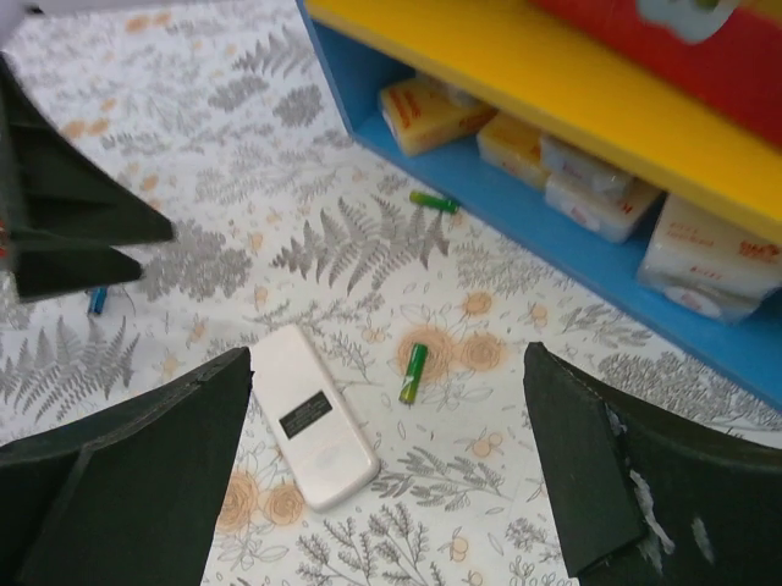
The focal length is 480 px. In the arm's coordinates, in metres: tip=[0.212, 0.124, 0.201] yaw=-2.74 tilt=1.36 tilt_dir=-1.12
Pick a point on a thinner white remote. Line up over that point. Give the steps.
Thinner white remote: at (330, 457)
Spot straight below the gripper: (453, 459)
Offset right in the image ≈ -0.080 m
Offset up in the image ≈ 0.001 m
Image right, in the arm's axes = (cos(yaw), sin(yaw)) = (cos(-2.74), sin(-2.74)) = (-0.920, -0.391)
Image up, in the arm's axes = (-sin(yaw), cos(yaw)) = (0.391, -0.920)
Move = offset right * image right + offset up * image up = -0.080 * (-0.920, -0.391) + 0.001 * (0.391, -0.920) = (0.074, 0.030) m
Goal = tip + move = (0.212, 0.124) + (0.074, 0.030) = (0.286, 0.154) m
Distance to move = sqrt(0.074^2 + 0.030^2) = 0.080 m
Already lined up (within 0.02 m)? 0.080 >= 0.02, so no
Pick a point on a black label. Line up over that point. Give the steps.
Black label: at (315, 405)
Spot straight below the gripper: (453, 459)
Offset right in the image ≈ -0.092 m
Offset up in the image ≈ 0.036 m
Image right, in the arm's axes = (cos(yaw), sin(yaw)) = (cos(-2.74), sin(-2.74)) = (-0.920, -0.391)
Image up, in the arm's axes = (-sin(yaw), cos(yaw)) = (0.391, -0.920)
Move = offset right * image right + offset up * image up = -0.092 * (-0.920, -0.391) + 0.036 * (0.391, -0.920) = (0.099, 0.003) m
Goal = tip + move = (0.212, 0.124) + (0.099, 0.003) = (0.311, 0.127) m
Distance to move = sqrt(0.099^2 + 0.003^2) = 0.099 m
Already lined up (within 0.02 m)? 0.099 >= 0.02, so no
